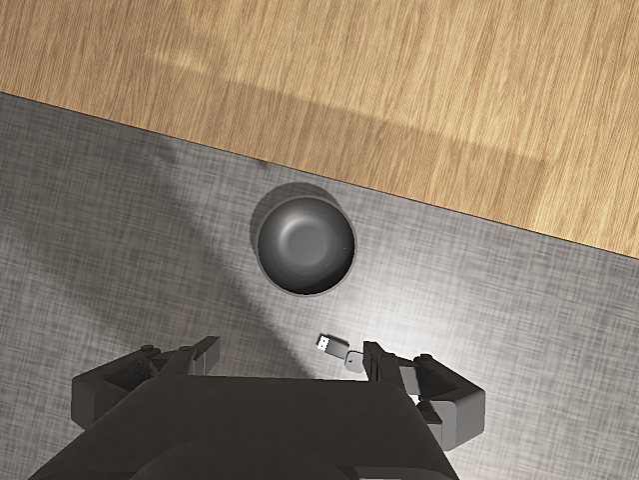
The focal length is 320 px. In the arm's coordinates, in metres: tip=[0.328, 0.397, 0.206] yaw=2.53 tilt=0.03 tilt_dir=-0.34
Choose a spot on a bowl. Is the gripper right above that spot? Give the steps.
Bowl: pixel (306, 246)
Going straight down, the gripper lands at: (311, 284)
Error right in the image ≈ -0.007 m
Error up in the image ≈ 0.040 m
Image right, in the arm's axes = (cos(yaw), sin(yaw)) = (cos(2.53), sin(2.53)) = (-0.819, 0.574)
Image up, in the arm's axes = (-sin(yaw), cos(yaw)) = (-0.574, -0.819)
Move = error right · image right + error up · image up = -0.007 · (-0.819, 0.574) + 0.040 · (-0.574, -0.819) = (-0.017, -0.037) m
New position = tip + move = (0.328, 0.397) + (-0.017, -0.037) = (0.311, 0.360) m
Distance to move = √((-0.017)² + (-0.037)²) = 0.041 m
Lined up (within 0.02 m)? 0.041 ≥ 0.02, so no
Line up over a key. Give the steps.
Key: pixel (354, 362)
Going straight down, the gripper lands at: (311, 284)
Error right in the image ≈ 0.053 m
Error up in the image ≈ -0.089 m
Image right, in the arm's axes = (cos(yaw), sin(yaw)) = (cos(2.53), sin(2.53)) = (-0.819, 0.574)
Image up, in the arm's axes = (-sin(yaw), cos(yaw)) = (-0.574, -0.819)
Move = error right · image right + error up · image up = 0.053 · (-0.819, 0.574) + (-0.089) · (-0.574, -0.819) = (0.008, 0.103) m
New position = tip + move = (0.328, 0.397) + (0.008, 0.103) = (0.336, 0.500) m
Distance to move = √(0.008² + 0.103²) = 0.103 m
Lined up before the move (within 0.02 m)? 0.103 ≥ 0.02, so no
